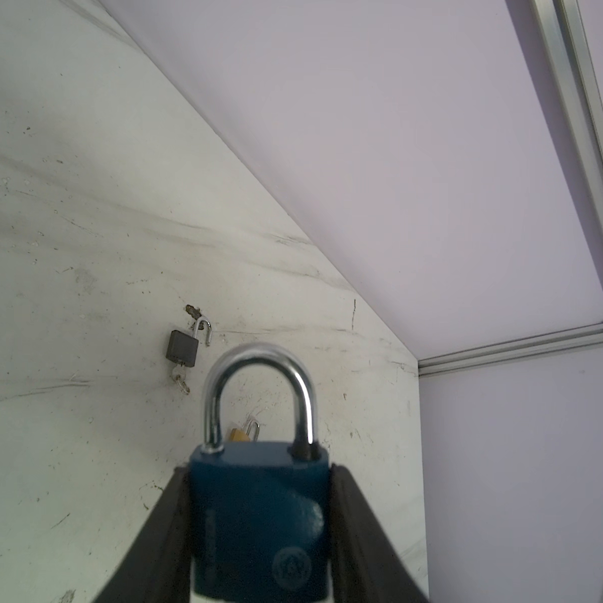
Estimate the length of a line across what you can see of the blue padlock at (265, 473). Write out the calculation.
Real size: about 3.5 cm
Edges: (189, 473), (328, 473)
Size in pixels = 328 - 189 = 139 px
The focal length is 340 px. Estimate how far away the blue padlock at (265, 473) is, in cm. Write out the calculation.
Distance from the camera = focal length * real size / size in pixels = 340 * 3.5 / 139 = 8.6 cm
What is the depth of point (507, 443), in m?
0.664
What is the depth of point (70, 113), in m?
0.353
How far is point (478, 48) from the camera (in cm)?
39.4
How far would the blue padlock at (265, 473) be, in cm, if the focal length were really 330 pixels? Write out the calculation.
Distance from the camera = focal length * real size / size in pixels = 330 * 3.5 / 139 = 8.3 cm
